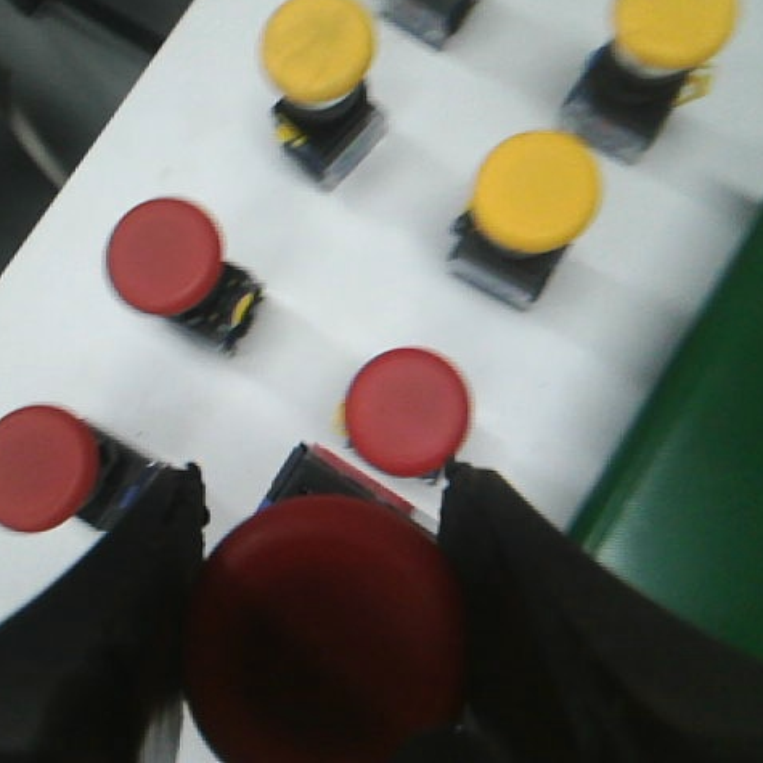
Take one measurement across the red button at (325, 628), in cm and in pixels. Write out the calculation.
True size ≈ 3.6 cm
Edges: (190, 628), (461, 628)
Apparent size = 461 − 190 = 271 px
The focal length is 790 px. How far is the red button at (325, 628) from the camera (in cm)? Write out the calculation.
Distance = focal length × true size ÷ apparent size = 790 × 3.6 ÷ 271 = 10.5 cm
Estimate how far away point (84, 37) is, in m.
1.220
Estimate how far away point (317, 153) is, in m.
0.297
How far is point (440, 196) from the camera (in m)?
0.322
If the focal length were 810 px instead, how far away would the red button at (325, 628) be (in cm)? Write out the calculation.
Distance = focal length × true size ÷ apparent size = 810 × 3.6 ÷ 271 = 10.8 cm
